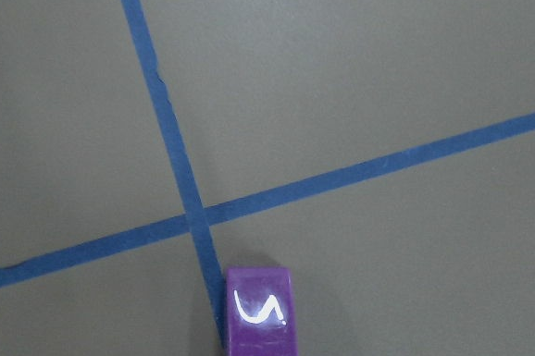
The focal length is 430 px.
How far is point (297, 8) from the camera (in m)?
0.252
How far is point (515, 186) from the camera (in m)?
0.245
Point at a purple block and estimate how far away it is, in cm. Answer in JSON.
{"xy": [260, 308], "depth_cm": 19.5}
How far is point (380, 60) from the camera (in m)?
0.251
